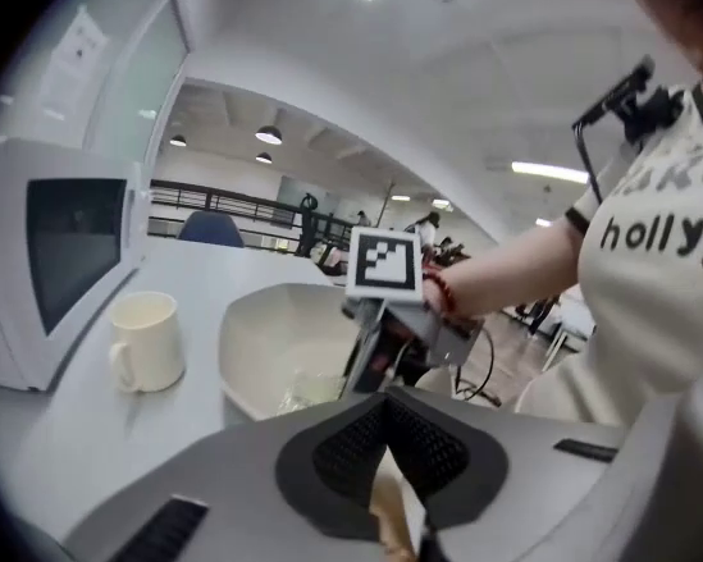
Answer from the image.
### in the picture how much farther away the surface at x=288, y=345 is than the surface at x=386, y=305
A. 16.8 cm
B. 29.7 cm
A.

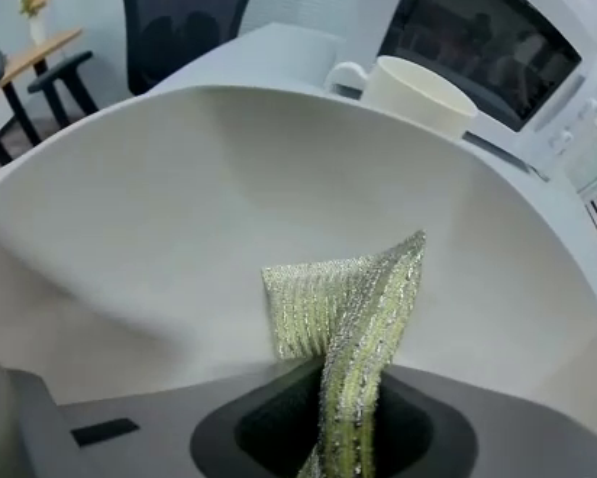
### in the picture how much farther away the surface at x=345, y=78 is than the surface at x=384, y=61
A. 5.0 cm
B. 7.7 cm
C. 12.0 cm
C.

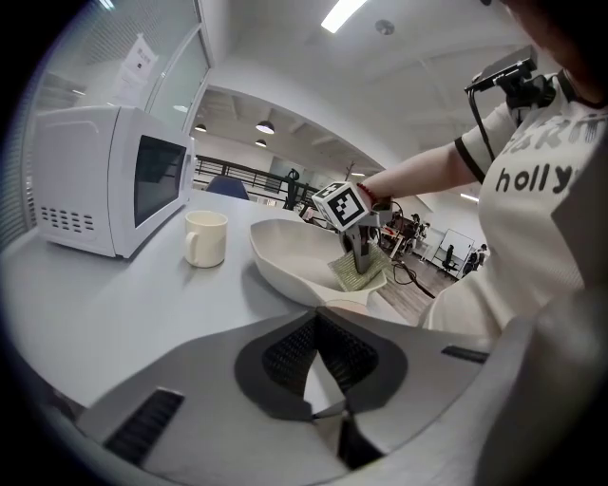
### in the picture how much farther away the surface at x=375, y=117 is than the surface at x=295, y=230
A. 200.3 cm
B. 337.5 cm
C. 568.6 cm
A.

